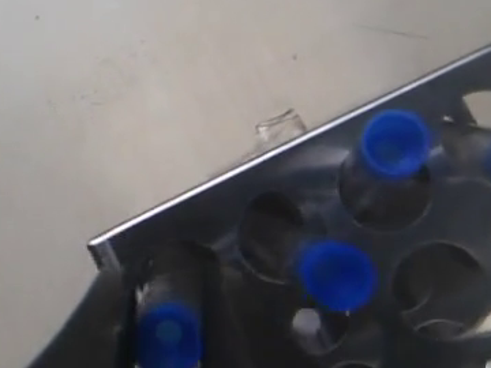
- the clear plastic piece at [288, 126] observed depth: 24 centimeters
